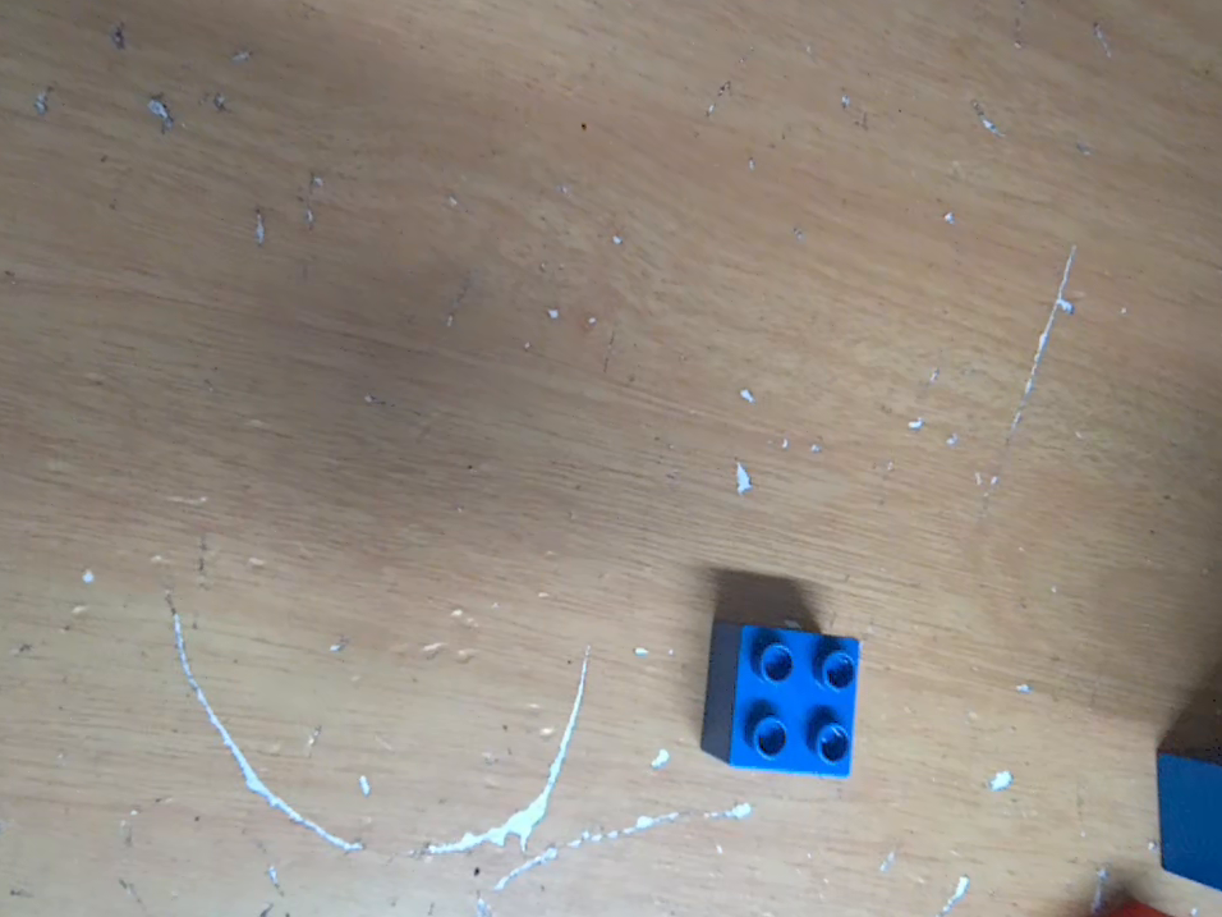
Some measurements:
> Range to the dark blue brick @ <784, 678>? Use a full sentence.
The dark blue brick @ <784, 678> has a depth from the camera of 8.2 inches.
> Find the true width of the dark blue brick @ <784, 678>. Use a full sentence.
Edge to edge, the dark blue brick @ <784, 678> spans 1.4 inches.
